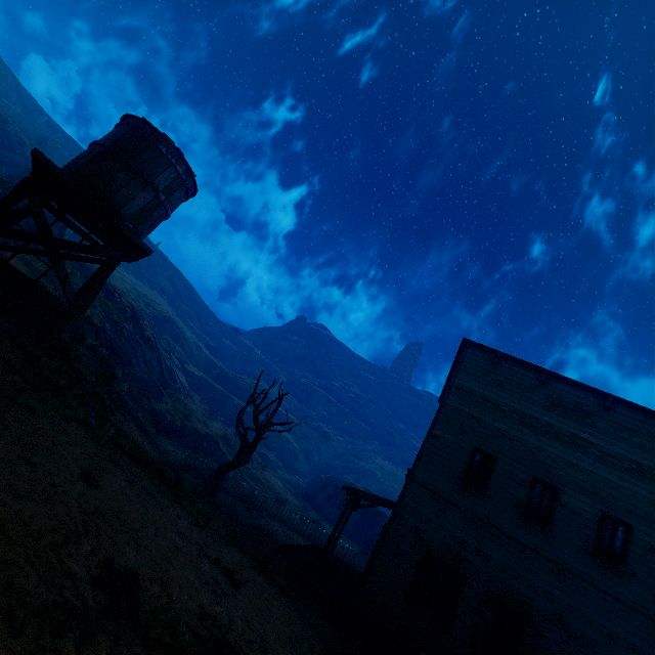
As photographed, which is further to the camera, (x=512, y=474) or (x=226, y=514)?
(x=226, y=514)

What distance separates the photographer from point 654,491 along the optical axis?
412 inches

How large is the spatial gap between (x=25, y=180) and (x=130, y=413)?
307 inches

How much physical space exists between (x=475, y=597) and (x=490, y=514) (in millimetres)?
2377

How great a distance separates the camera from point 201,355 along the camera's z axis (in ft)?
209

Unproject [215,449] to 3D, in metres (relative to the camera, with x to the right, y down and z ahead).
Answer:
(-9.01, 9.84, 26.34)

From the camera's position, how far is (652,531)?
1000cm

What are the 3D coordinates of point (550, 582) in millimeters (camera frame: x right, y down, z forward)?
(6648, 7626, 9781)

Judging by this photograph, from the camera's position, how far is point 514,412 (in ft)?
40.4

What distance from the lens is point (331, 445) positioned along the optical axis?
74.1 metres

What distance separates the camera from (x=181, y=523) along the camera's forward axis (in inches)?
274

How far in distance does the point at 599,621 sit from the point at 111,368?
797 inches

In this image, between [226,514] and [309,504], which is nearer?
[226,514]

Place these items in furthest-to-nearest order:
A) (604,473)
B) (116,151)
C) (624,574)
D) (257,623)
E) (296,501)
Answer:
(296,501) → (604,473) → (624,574) → (116,151) → (257,623)

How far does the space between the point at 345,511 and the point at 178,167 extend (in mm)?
14250

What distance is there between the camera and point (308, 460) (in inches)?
2576

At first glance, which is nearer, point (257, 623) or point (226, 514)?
point (257, 623)

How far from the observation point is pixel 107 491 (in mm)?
5434

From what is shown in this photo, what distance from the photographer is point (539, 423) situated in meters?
12.0

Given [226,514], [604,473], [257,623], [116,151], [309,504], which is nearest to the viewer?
[257,623]

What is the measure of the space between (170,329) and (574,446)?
54.5m

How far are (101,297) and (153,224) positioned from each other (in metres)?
18.0

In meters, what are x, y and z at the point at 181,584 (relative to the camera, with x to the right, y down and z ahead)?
(-2.09, 3.68, 4.68)
